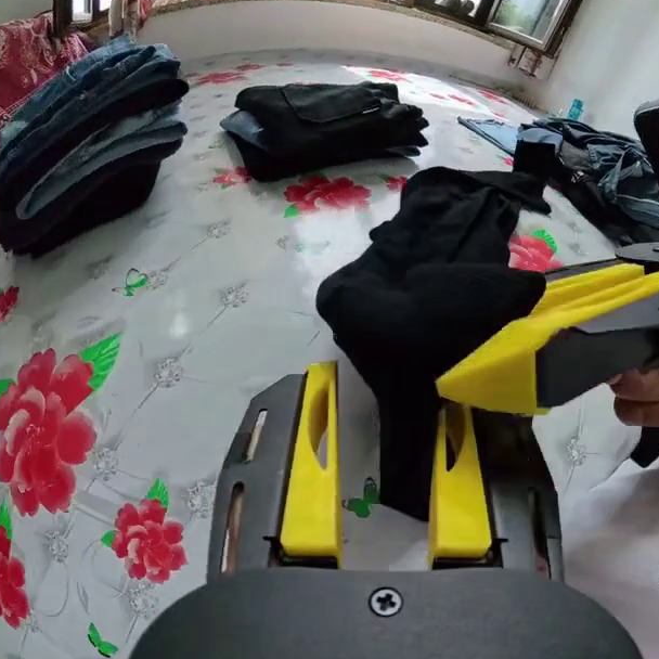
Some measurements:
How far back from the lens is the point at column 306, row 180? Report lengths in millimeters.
Depth: 602 mm.
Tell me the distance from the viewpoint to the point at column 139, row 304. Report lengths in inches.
Roughly 15.9 in.
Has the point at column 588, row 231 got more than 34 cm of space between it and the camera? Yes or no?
Yes.
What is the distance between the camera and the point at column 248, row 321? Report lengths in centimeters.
39.3 cm or so.
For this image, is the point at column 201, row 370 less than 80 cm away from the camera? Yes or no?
Yes.
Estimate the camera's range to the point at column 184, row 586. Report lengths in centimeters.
The camera is 21.1 cm from the point at column 184, row 586.
